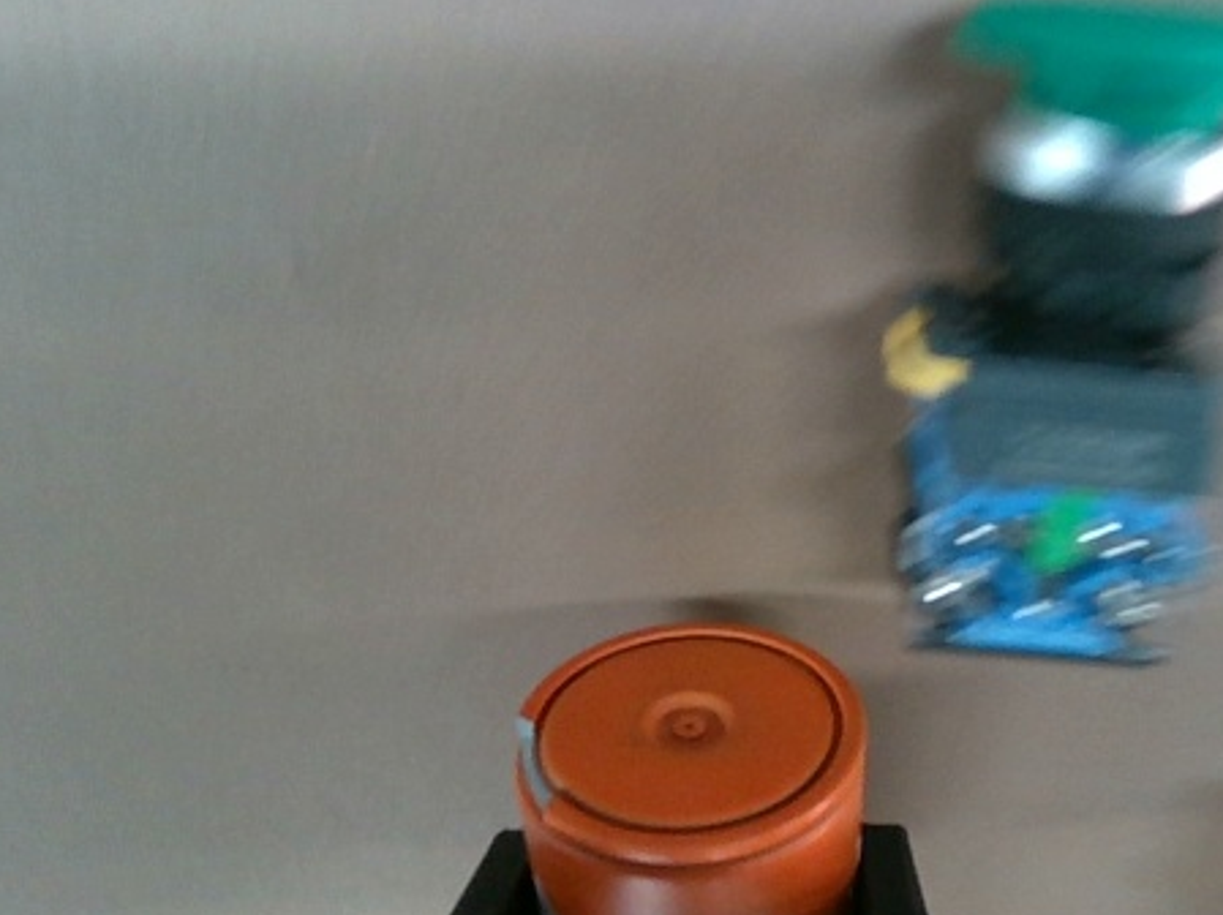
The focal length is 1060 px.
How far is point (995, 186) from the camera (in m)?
0.119
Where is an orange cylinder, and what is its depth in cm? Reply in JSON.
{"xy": [690, 752], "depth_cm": 12.9}
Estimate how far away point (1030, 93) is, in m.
0.108
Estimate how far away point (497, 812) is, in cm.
18.5
